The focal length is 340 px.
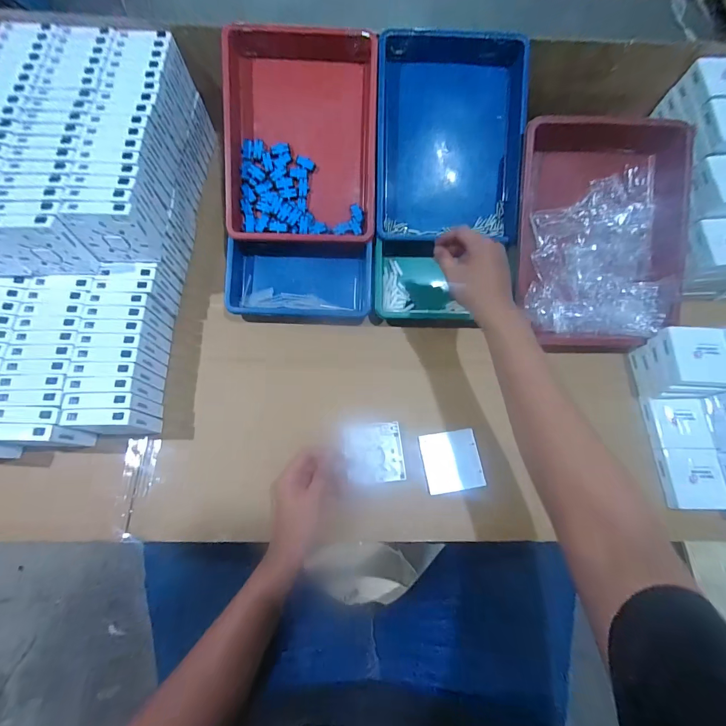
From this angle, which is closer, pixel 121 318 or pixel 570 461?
pixel 570 461

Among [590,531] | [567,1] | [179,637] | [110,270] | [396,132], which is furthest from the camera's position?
[567,1]

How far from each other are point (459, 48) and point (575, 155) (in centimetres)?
25.3

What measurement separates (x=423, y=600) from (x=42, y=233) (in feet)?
2.25

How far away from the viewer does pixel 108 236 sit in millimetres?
469

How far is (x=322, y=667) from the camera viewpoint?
385 millimetres

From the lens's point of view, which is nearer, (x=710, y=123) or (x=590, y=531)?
(x=590, y=531)

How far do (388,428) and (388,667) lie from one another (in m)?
0.28

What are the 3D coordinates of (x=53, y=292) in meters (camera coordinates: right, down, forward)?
(-0.453, -0.103, 0.496)

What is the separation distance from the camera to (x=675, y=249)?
55.0cm

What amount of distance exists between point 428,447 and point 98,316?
54.7 cm

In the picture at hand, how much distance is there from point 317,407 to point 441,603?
1.146 ft

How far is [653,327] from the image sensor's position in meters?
0.55

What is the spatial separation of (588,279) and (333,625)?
2.126ft

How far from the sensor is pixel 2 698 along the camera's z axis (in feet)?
3.17

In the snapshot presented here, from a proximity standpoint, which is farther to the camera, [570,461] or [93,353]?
[93,353]

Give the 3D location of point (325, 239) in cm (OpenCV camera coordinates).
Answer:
(-6.4, -21.1, 57.6)

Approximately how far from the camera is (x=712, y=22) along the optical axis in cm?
169.3

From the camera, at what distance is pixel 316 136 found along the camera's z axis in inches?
22.30

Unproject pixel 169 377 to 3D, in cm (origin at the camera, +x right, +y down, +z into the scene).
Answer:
(-31.4, 2.3, 54.7)

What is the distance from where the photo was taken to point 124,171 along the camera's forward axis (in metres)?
0.45

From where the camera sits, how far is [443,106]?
0.57 m

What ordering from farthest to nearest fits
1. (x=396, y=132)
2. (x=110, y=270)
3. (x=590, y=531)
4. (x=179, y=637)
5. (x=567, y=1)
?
(x=567, y=1) → (x=396, y=132) → (x=110, y=270) → (x=179, y=637) → (x=590, y=531)
